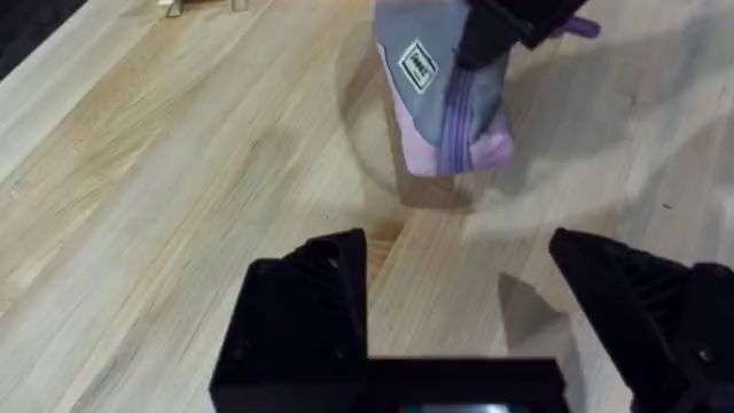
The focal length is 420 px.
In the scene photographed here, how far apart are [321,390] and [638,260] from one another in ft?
0.359

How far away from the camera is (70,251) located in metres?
0.327

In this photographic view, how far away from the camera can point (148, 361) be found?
0.955ft

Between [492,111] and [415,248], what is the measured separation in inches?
4.50

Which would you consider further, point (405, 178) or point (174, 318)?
point (405, 178)

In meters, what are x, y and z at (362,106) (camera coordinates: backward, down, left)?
(-0.369, -0.092, 0.001)

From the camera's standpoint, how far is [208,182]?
34.5cm

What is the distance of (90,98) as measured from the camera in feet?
1.270

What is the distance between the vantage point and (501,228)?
0.317m

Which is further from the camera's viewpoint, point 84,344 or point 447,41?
point 84,344

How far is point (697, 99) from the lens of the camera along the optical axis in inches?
13.96

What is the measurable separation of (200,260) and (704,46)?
474 mm

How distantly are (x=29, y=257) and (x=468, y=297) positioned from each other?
0.339 m

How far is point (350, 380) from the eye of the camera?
9.2 cm

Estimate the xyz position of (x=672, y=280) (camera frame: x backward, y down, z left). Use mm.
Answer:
(-126, 21, -93)

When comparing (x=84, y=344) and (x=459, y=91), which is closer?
(x=459, y=91)

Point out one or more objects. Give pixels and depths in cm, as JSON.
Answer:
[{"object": "bag", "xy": [442, 109], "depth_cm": 25.0}]

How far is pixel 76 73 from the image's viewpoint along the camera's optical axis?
1.310 feet
